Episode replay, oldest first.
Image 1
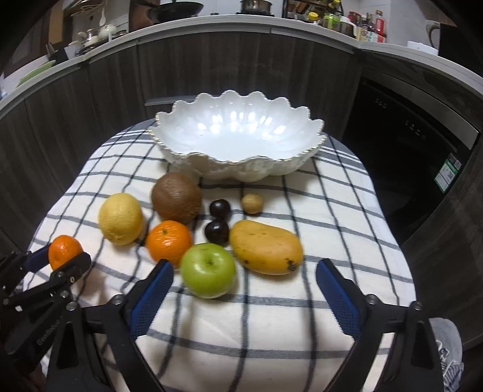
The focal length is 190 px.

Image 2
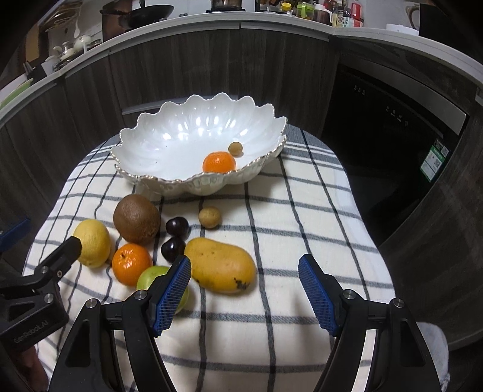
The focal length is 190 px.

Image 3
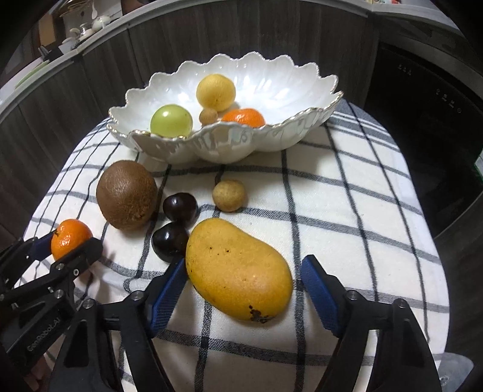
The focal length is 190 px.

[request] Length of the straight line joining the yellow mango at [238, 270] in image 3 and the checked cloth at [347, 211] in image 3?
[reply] 0.111 meters
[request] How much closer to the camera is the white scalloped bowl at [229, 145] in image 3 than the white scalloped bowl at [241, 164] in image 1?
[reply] 0.070 meters
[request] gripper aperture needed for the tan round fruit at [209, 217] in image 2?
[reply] 0.027 meters
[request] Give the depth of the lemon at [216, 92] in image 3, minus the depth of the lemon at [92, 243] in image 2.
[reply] 0.046 meters
